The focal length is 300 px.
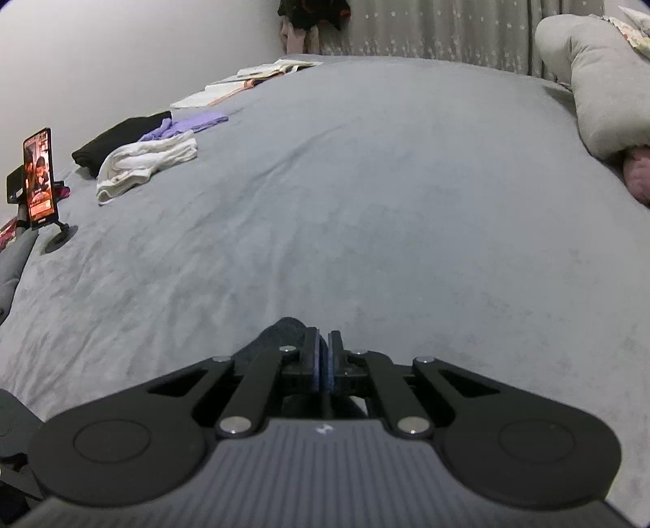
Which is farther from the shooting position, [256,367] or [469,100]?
[469,100]

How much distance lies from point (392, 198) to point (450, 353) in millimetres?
177

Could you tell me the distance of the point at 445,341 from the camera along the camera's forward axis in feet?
0.589

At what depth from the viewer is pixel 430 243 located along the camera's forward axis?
24.5 cm

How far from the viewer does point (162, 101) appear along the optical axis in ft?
5.043

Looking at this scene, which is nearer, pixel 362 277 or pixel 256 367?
pixel 256 367

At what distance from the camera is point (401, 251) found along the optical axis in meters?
0.242

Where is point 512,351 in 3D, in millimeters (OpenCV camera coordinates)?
(120, 55, 164)

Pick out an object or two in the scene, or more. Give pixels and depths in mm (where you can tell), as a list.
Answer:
- grey bed (365, 182): 326 mm
- denim (280, 337)

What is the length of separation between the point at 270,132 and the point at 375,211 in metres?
0.325

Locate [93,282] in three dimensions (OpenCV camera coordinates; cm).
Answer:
(-27.1, 1.8, 27.4)

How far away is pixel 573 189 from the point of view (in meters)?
0.282

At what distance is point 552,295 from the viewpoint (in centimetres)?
18.7

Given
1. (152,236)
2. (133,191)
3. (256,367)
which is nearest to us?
(256,367)

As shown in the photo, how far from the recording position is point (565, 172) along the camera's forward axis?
0.313m

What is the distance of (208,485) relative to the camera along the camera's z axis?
0.036 m

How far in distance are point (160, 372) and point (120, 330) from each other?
0.073 m

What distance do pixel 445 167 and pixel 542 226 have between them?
0.141 m
